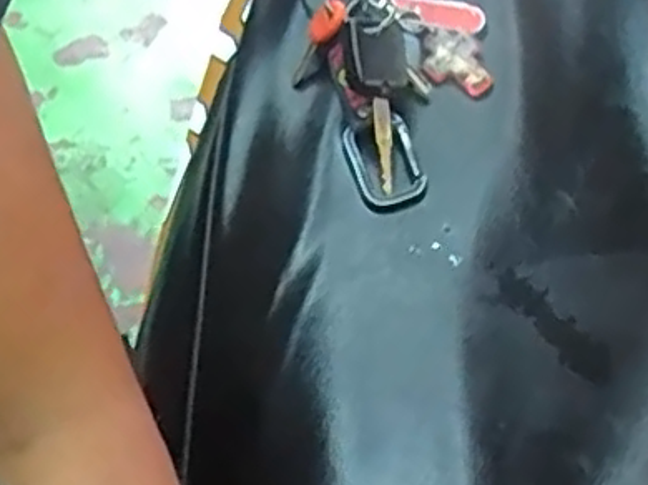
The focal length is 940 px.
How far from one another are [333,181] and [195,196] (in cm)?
8.5

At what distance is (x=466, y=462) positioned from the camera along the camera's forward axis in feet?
1.26

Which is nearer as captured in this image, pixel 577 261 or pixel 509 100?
pixel 577 261

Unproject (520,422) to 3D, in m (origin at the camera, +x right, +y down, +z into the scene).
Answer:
(0.082, 0.075, 0.393)

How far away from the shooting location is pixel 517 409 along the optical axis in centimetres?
39.6

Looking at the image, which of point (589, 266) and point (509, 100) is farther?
point (509, 100)

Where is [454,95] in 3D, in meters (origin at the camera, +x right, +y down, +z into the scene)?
(0.068, -0.077, 0.483)

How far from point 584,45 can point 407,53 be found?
0.304 feet

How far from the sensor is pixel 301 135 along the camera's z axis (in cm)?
49.6

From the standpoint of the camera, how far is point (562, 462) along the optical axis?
382mm

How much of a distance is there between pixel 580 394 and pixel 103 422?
20.5cm

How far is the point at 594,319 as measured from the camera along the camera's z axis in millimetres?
417

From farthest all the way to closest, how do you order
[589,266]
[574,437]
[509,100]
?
1. [509,100]
2. [589,266]
3. [574,437]

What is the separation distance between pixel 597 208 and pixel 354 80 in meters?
0.14

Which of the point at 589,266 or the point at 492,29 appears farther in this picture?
the point at 492,29

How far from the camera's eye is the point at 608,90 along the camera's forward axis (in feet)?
1.55

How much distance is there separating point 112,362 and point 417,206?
194 millimetres

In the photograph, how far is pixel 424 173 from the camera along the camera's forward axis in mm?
461

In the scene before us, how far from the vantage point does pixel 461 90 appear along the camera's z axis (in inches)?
19.02

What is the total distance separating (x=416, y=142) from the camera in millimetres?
472

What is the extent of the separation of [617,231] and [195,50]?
1533mm

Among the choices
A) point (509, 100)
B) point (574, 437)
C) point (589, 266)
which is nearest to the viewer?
point (574, 437)

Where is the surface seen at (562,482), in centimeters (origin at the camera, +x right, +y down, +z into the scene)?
(9.6, 9.7, 38.0)
